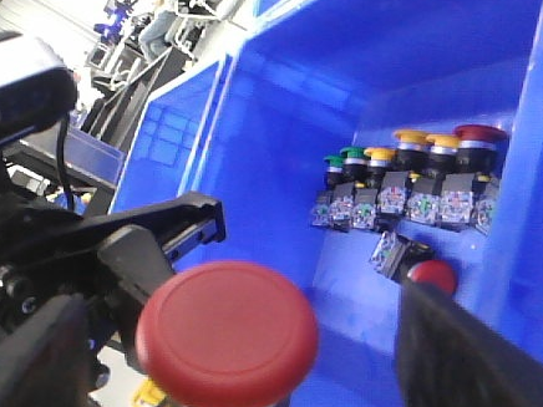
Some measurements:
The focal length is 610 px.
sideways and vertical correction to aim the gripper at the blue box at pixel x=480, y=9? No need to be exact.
6 in right, 1 in up
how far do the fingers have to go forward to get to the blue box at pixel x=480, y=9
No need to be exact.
about 12 in
